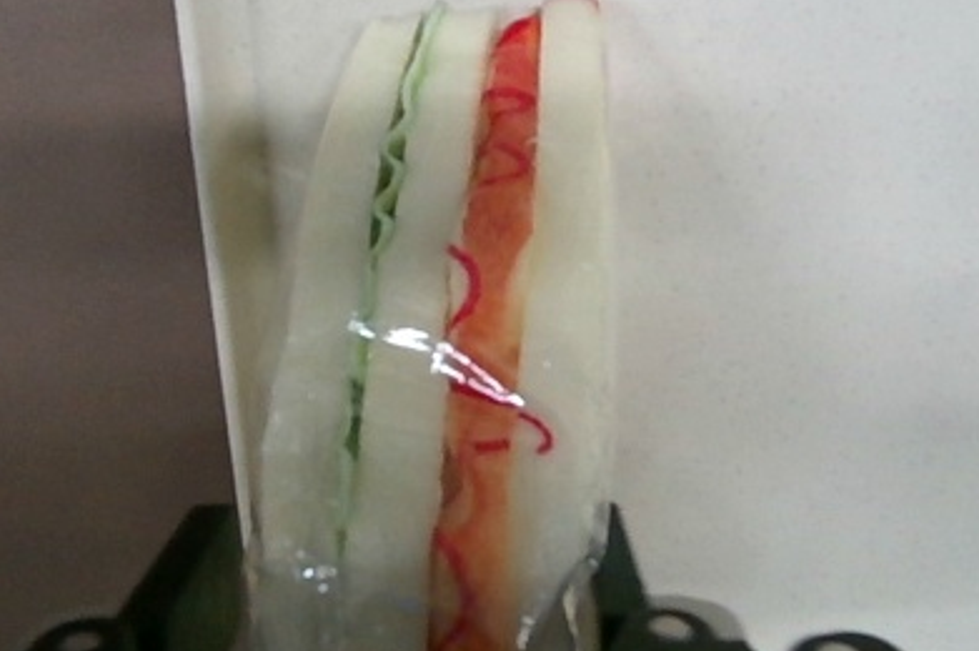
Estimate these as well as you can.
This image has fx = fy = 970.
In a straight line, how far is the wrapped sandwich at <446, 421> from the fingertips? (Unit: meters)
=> 0.031 meters
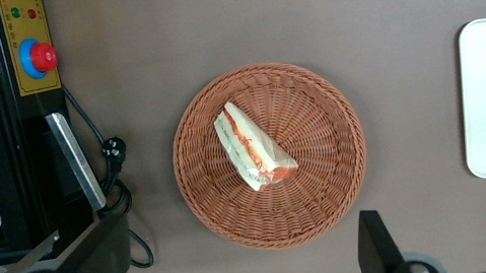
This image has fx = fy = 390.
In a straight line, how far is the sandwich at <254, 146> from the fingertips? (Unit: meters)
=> 0.386 meters
